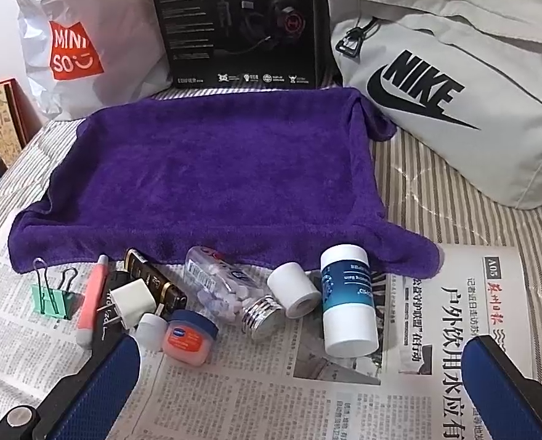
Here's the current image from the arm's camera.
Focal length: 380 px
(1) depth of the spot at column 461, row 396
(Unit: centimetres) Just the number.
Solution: 21.1
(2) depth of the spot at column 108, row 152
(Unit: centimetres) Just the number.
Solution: 43.0
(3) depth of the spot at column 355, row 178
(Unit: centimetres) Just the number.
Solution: 33.2
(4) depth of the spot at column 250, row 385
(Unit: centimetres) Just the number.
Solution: 24.1
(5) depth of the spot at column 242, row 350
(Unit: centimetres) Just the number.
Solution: 25.9
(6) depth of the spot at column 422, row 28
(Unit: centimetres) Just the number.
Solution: 32.6
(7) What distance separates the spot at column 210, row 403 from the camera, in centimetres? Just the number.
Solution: 23.4
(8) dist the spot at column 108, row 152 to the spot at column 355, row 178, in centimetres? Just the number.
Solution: 29.6
